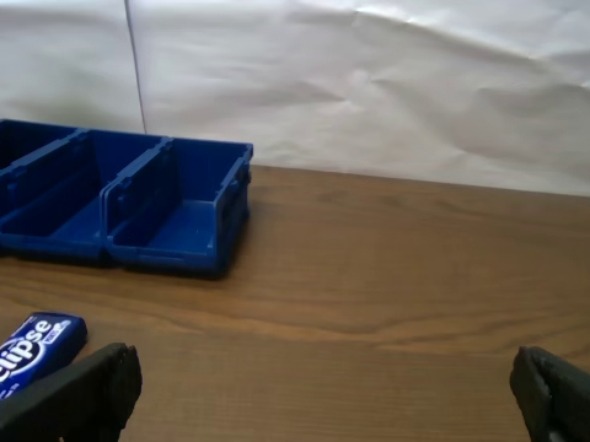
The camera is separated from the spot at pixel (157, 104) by 56.5 cm.
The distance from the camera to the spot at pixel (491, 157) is 54.1 cm.
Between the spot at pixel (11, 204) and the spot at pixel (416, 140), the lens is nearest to the spot at pixel (11, 204).
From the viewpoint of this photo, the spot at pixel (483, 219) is 50.9 cm away.
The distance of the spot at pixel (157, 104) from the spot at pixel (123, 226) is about 25.4 cm.
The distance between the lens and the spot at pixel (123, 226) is 37.4 cm.
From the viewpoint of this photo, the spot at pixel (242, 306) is 35.6 cm away.
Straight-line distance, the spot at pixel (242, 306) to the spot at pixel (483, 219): 34.0 cm.
